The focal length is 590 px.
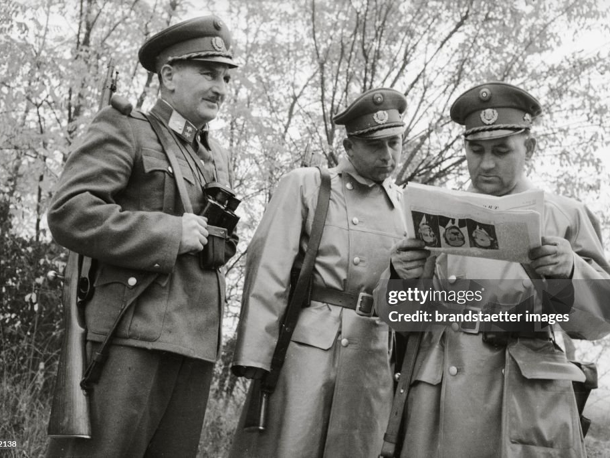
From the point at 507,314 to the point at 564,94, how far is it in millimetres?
4160

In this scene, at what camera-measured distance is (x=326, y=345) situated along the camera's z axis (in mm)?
2819

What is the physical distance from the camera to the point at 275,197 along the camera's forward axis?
10.2ft

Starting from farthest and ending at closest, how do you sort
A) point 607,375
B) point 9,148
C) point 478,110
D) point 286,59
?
1. point 607,375
2. point 286,59
3. point 9,148
4. point 478,110

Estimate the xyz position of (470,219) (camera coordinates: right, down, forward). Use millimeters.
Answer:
(550, -32, 1944)

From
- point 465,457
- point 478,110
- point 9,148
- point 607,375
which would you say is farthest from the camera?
point 607,375

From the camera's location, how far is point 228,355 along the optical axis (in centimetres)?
657

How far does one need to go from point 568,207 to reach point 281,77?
13.9 feet

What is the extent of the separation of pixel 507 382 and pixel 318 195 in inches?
55.6

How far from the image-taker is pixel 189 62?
9.62 feet

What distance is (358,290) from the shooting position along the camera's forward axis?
2.97 m

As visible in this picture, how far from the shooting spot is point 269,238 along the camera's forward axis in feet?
9.68

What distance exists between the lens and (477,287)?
230cm

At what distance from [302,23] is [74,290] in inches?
168

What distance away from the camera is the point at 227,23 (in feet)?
21.2

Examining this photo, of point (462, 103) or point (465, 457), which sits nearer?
point (465, 457)

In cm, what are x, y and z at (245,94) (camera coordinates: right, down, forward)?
(-65, -148, 647)

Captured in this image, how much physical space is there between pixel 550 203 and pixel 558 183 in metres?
3.78

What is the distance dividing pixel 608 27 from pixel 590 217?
386 centimetres

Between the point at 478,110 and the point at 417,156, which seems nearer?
the point at 478,110

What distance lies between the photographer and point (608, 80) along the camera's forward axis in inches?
218

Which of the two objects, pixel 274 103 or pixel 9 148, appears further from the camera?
pixel 274 103

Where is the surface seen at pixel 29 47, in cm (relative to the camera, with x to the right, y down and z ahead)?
(-240, -158, 515)
